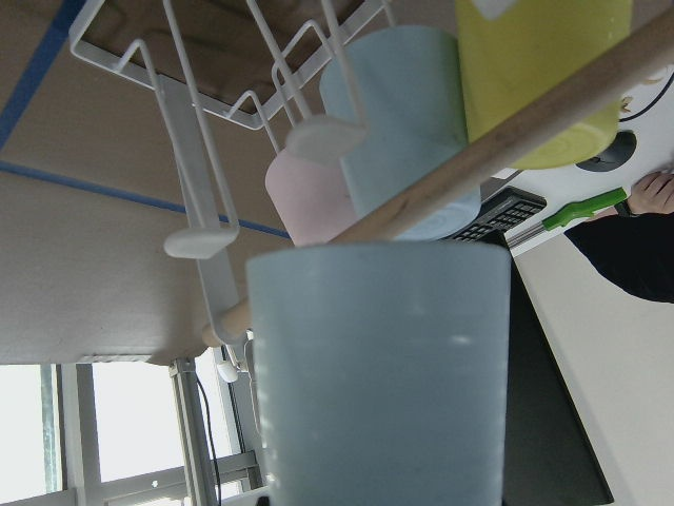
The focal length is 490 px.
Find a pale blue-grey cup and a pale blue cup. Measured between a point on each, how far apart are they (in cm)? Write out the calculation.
Pale blue-grey cup: at (382, 336), depth ≈ 9.8 cm
Pale blue cup: at (405, 65), depth ≈ 21.8 cm
Offset in the image plane ≈ 10.2 cm
Depth offset = 21.8 - 9.8 = 12.0 cm
Distance = √(offset in the image plane² + depth offset²) = √(10.2² + 12.0²) = 15.7 cm
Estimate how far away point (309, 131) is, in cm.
14.2
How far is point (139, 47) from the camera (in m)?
0.283
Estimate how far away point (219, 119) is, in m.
0.354
